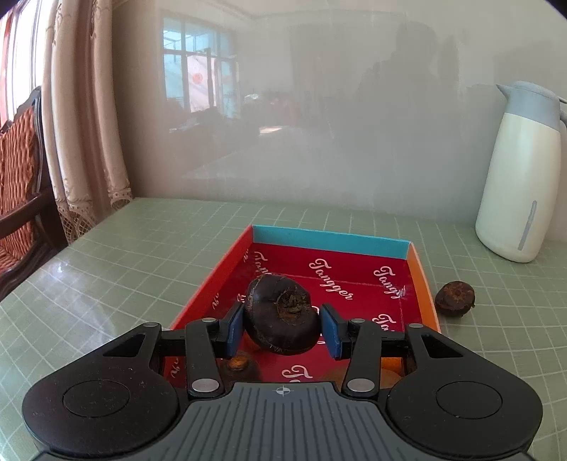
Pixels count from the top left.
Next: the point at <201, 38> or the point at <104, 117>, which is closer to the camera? point at <201, 38>
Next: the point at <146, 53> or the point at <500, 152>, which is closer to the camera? point at <500, 152>
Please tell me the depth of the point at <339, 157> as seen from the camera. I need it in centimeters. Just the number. 43.1
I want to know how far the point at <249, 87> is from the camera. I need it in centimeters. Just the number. 41.0
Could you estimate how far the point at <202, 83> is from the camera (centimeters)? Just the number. 42.4
